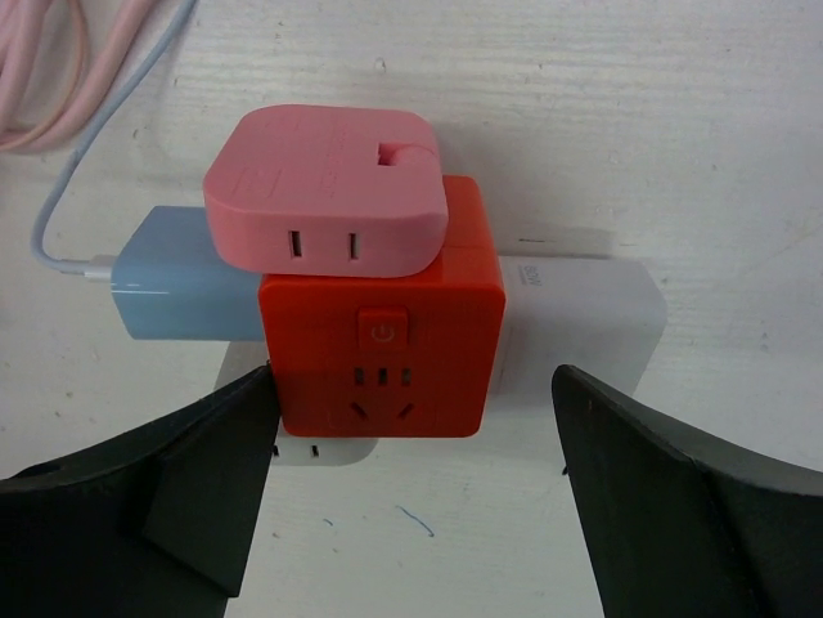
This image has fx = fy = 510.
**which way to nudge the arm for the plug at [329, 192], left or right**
For the plug at [329, 192], it's left.

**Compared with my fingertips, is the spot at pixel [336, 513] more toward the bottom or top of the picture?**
The spot at pixel [336, 513] is closer to the bottom edge than the fingertips.

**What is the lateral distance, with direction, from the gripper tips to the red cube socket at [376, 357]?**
Best guess: 1.0cm to the left.

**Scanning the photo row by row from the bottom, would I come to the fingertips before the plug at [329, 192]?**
Yes.

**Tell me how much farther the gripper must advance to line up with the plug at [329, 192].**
Roughly 1.1cm ahead of the tips.

